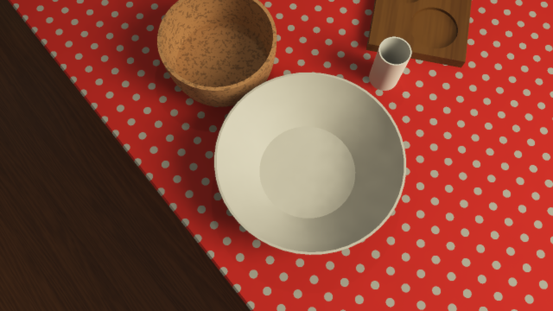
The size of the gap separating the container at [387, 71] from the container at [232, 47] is 96 millimetres.
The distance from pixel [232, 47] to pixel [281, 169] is 146 millimetres.
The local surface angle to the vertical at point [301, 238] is 43 deg.
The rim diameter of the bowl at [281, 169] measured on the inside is 165 millimetres.
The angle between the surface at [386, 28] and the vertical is 90 deg.
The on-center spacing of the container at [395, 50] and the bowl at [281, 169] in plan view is 131 millimetres.
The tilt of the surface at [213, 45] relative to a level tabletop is 0 deg.
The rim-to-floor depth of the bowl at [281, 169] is 40 millimetres.
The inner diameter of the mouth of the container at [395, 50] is 28 millimetres.
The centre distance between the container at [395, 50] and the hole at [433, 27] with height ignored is 75 millimetres.
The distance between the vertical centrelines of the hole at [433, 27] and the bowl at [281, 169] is 206 millimetres.
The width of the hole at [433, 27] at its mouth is 50 millimetres.
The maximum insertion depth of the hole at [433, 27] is 4 millimetres.
